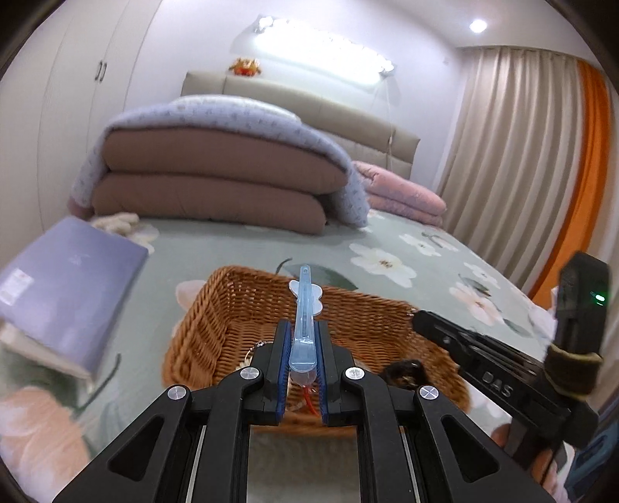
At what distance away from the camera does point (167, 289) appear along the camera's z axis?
0.299 meters

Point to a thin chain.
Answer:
[257, 344]

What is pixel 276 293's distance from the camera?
0.292 m

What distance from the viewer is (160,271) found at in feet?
1.077

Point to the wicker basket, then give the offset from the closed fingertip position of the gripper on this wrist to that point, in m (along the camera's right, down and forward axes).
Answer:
[217, 310], offset (-0.095, 0.014, 0.114)

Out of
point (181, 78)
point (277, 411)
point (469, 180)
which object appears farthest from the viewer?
point (469, 180)

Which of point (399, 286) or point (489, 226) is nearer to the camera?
point (399, 286)

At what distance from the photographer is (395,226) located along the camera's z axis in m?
1.035

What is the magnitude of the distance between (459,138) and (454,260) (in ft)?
5.757

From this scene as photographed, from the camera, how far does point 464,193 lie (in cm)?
172.1

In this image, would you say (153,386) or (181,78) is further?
(181,78)

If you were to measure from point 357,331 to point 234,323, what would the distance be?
160 millimetres

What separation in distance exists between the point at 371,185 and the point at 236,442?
131.3 cm

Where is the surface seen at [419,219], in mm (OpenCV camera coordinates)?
(711, -278, 1343)

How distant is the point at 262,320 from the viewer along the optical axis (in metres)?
0.291

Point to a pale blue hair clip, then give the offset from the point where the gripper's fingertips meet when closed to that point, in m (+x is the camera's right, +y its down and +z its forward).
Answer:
[304, 325], offset (0.000, -0.002, -0.006)

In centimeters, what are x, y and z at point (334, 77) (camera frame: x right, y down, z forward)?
(22.9, -146.7, 143.9)

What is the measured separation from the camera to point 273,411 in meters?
0.062

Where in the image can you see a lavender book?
(66, 279)

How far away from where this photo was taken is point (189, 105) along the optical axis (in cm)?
40.4

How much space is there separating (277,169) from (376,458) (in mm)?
571
